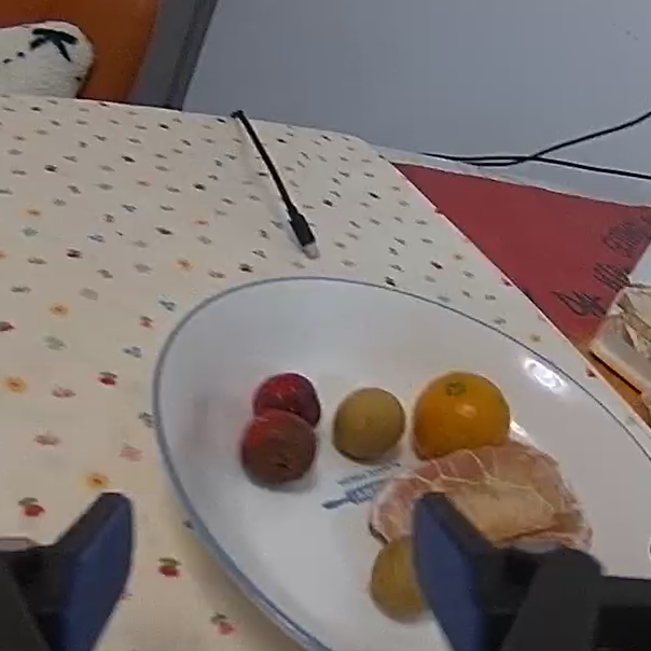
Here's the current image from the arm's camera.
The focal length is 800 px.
**Question:** For an observer opposite the camera and looking at it, does the small dark red fruit at x=276, y=448 appear to the left of the small orange fruit at x=461, y=410? Return JSON.
**Answer:** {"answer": "no"}

**Question:** Is the small dark red fruit at x=276, y=448's center x pixel coordinate less than the small orange fruit at x=461, y=410's? Return JSON.
**Answer:** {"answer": "yes"}

